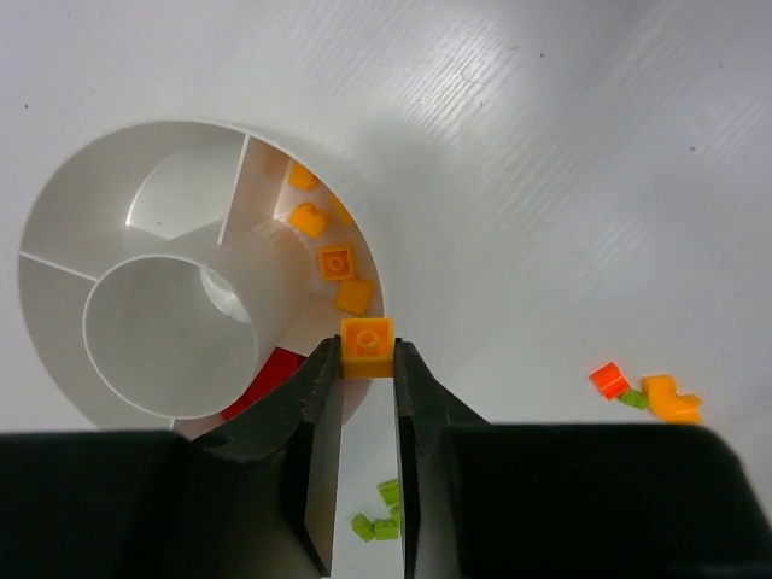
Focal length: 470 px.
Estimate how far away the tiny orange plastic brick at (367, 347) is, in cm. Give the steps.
Physical size: about 1.9 cm
Opposite edges: (367, 319), (367, 378)
Apparent size = 378 - 319 = 59 px
Distance = focal length * physical size / apparent size = 470 * 1.9 / 59 = 15.1 cm
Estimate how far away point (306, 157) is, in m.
0.203
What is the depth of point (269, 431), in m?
0.077
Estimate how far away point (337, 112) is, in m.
0.249
